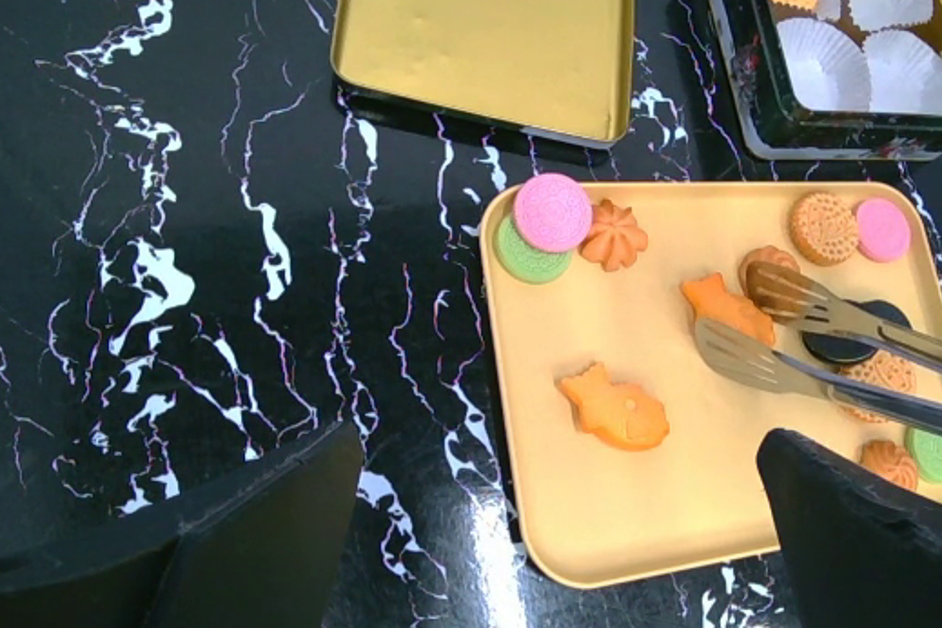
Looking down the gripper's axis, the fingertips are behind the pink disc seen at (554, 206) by 23.4 cm.
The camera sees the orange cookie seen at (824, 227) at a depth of 45.3 cm.
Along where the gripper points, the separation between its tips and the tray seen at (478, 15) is 35.5 cm.
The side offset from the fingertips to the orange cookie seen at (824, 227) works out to 16.3 cm right.
